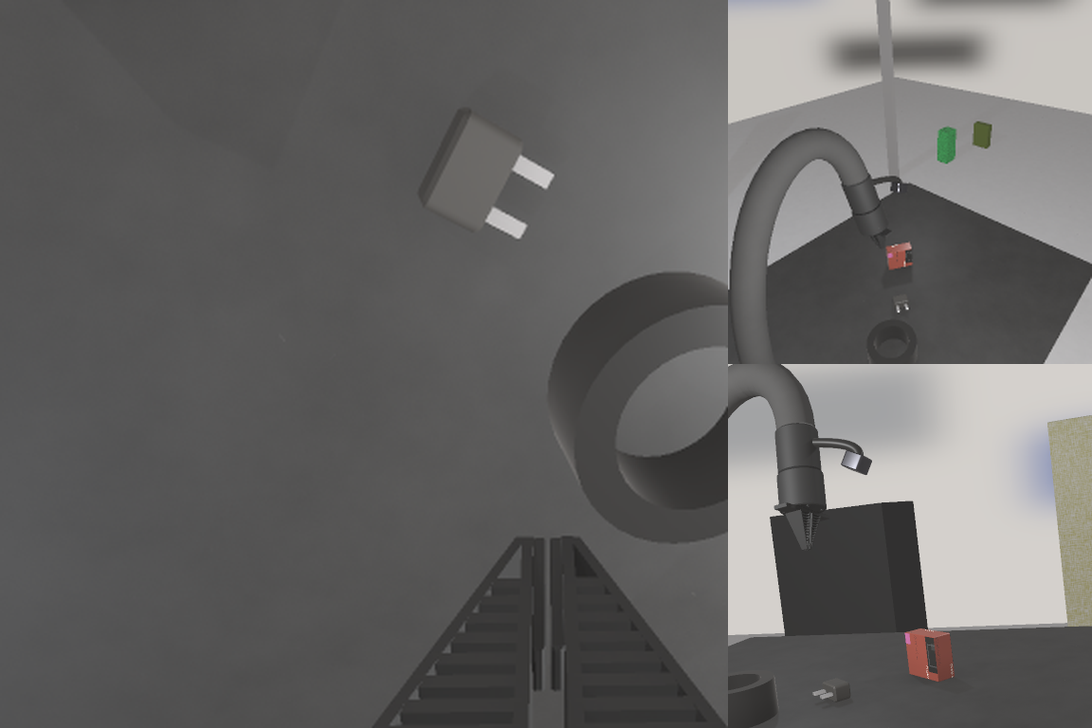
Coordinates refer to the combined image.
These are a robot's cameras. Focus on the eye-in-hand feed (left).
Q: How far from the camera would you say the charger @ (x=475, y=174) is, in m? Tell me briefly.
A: From the lens, the charger @ (x=475, y=174) is about 0.282 m away.
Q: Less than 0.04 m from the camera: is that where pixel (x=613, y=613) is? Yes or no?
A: No
